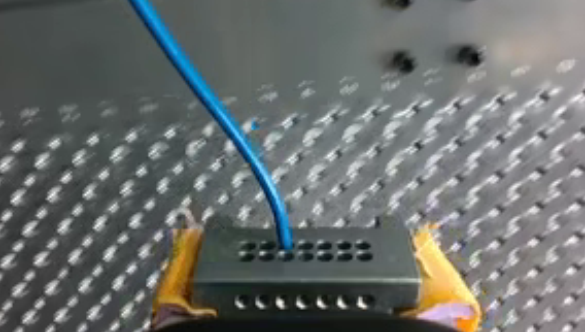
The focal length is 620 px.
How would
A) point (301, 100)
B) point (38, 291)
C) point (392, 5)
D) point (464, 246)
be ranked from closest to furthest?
point (392, 5) < point (301, 100) < point (464, 246) < point (38, 291)

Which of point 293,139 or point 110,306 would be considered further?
point 110,306

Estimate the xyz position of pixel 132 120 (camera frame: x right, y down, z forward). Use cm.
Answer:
(-8.0, -2.3, 31.0)

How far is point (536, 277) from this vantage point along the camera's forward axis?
33.9 cm

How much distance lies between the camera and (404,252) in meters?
0.12

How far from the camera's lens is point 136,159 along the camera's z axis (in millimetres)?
320

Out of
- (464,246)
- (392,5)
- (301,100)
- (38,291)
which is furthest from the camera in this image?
(38,291)

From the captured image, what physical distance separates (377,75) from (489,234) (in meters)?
0.11

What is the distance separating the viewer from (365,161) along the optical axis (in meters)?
0.31

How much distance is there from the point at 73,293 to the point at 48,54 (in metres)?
0.14

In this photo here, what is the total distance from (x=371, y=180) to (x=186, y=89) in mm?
104

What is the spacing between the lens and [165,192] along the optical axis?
327 mm

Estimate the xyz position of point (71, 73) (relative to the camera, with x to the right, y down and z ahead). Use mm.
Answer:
(-107, -45, 301)

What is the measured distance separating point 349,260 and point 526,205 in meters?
0.23

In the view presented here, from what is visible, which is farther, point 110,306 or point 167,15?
point 110,306

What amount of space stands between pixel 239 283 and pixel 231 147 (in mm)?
207

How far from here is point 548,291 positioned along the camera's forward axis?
34.3 cm

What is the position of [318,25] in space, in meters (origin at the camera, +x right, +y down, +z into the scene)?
(0.012, -0.064, 0.284)

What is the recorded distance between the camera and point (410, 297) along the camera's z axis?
0.11 m

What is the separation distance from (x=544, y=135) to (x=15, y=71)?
0.849 feet

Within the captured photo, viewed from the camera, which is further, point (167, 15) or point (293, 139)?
point (293, 139)

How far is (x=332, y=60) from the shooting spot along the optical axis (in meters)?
0.29

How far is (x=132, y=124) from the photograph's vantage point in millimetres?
311
